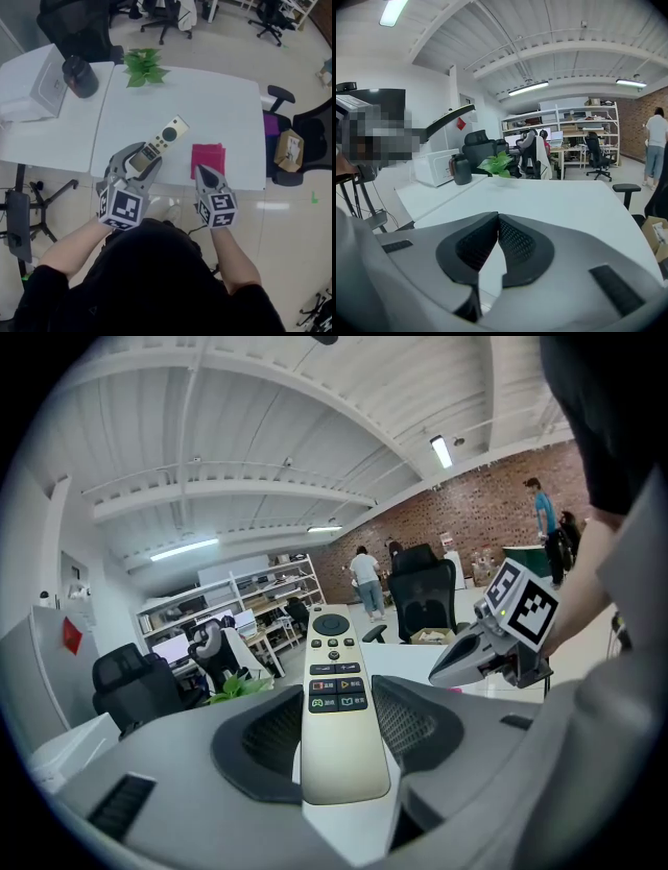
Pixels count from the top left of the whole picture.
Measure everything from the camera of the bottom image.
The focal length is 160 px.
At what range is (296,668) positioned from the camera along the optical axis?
7.740 feet

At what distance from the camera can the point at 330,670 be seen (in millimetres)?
107

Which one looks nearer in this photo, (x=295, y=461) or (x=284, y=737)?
(x=284, y=737)

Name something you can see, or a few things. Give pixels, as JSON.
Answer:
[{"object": "brick wall", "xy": [491, 497]}]

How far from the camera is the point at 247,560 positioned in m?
4.115

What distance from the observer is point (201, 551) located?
9.171 ft

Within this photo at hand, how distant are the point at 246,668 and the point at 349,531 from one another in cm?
471.6

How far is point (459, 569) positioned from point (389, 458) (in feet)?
8.611

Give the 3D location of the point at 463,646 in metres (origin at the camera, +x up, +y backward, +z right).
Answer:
(-0.073, -0.198, 0.196)

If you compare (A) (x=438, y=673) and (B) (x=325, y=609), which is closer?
(B) (x=325, y=609)

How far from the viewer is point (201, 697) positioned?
5.158 feet

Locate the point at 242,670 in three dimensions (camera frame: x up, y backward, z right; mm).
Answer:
(-692, -1314, -912)

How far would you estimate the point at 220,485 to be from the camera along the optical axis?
148.3 centimetres

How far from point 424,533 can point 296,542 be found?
139.09 inches

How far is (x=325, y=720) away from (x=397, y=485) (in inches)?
181.74

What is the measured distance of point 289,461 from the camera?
172.2 cm

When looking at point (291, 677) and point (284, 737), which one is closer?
point (284, 737)

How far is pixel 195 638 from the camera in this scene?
1.146 m
